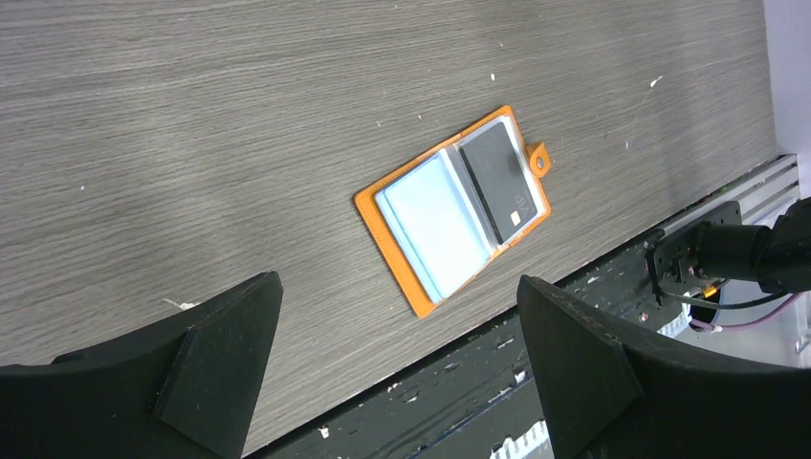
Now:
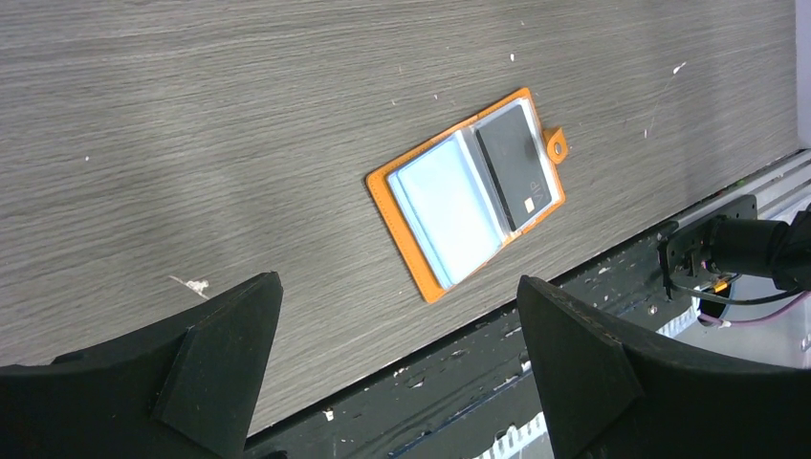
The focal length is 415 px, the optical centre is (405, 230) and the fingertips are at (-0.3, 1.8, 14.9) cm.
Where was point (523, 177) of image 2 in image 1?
[508, 192]
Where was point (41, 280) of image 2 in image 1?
[38, 307]
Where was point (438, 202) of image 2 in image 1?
[425, 218]
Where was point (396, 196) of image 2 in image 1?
[384, 214]
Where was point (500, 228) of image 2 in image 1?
[488, 241]
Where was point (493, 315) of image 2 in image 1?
[485, 327]
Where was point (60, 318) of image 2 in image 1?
[56, 344]
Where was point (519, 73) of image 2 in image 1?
[500, 91]
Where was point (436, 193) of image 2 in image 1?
[423, 210]
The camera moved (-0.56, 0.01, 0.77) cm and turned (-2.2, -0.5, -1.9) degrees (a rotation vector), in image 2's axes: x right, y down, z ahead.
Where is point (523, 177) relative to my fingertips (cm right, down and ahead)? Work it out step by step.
Match in image 1: (508, 192)
Lens distortion: small
With the camera's turn undone = (508, 192) rotated by (2.2, 0.5, 1.9) degrees = (514, 179)
Shift in x = 514 - 523 = -9 px, too small to triangulate
Estimated depth ≈ 32.4 cm
Right of the camera = (x - centre x) · depth / focal length = (523 - 405) · 32.4 / 415 = 9.2 cm
Down from the camera = (y - centre y) · depth / focal length = (177 - 230) · 32.4 / 415 = -4.1 cm
From the fingertips = (right, down, depth) - fingertips = (9.2, -4.1, 32.4) - (-0.3, 1.8, 14.9) = (9.5, -5.9, 17.5) cm
Is that point where the fingertips would close? no
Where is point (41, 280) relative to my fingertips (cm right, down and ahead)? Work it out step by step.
Match in image 1: (38, 307)
Lens distortion: small
With the camera's turn undone = (38, 307) rotated by (2.2, 0.5, 1.9) degrees = (44, 278)
Shift in x = 44 - 41 = 3 px, too small to triangulate
Estimated depth ≈ 19.6 cm
Right of the camera ≈ -17.5 cm
Down from the camera ≈ 2.4 cm
From the fingertips = (right, down, depth) - fingertips = (-17.5, 2.4, 19.6) - (-0.3, 1.8, 14.9) = (-17.2, 0.6, 4.7) cm
Is that point where the fingertips would close? no
